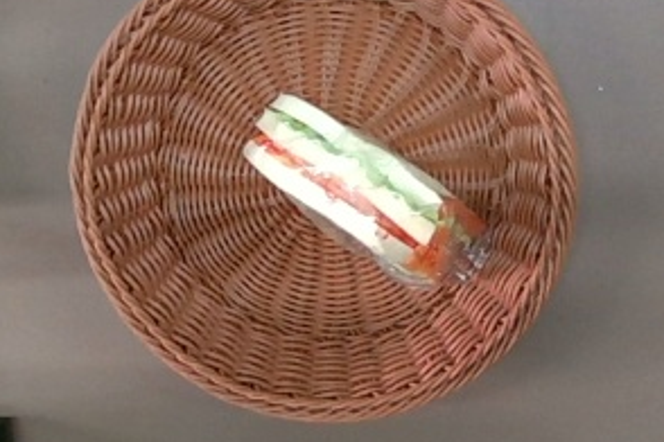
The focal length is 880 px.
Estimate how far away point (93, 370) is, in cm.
59.0
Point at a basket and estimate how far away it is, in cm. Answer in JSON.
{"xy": [267, 314], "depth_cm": 57.2}
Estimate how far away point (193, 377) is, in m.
0.535
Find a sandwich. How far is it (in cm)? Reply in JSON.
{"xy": [348, 181], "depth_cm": 48.2}
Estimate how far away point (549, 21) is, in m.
0.554
